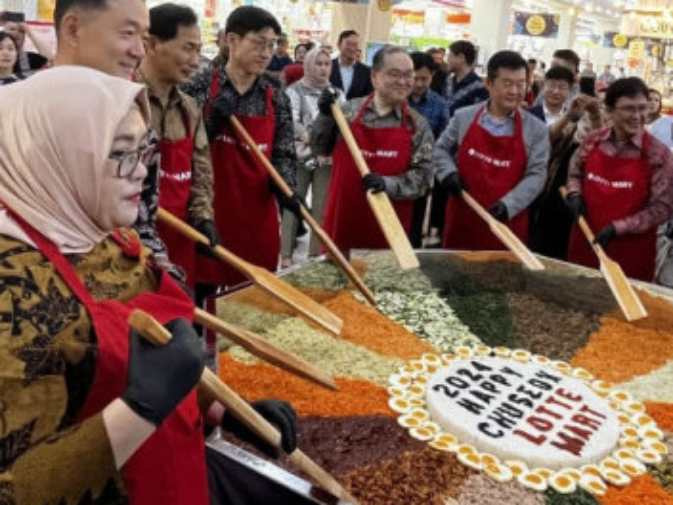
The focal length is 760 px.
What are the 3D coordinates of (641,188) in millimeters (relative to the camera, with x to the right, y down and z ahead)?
(1396, -293, 3318)

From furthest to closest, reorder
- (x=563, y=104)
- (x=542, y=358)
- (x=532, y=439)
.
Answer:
(x=563, y=104), (x=542, y=358), (x=532, y=439)

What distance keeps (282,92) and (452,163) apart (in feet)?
3.03

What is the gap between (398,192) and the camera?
11.8 ft

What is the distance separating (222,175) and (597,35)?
108 feet

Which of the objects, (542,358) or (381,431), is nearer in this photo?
(381,431)

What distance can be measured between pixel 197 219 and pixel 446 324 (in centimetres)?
96

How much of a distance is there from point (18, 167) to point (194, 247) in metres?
1.82

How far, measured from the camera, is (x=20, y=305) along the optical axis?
1.02m

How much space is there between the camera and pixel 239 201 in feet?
10.7

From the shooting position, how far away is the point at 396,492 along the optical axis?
68.3 inches

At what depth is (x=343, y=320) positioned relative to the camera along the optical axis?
2592mm

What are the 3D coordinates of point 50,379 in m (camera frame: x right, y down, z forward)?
(-0.36, 0.16, 1.03)

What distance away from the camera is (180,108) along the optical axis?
274 centimetres

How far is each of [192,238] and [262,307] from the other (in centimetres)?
38

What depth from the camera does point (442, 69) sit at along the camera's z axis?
6805 mm

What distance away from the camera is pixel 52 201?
112 centimetres

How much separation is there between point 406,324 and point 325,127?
1428 mm

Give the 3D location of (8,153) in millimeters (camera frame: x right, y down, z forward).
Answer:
(-437, -134, 1088)

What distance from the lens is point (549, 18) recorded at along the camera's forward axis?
18.5 meters

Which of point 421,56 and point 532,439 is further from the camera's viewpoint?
point 421,56

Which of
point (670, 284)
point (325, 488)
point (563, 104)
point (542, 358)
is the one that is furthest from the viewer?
point (563, 104)

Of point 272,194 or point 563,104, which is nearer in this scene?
point 272,194
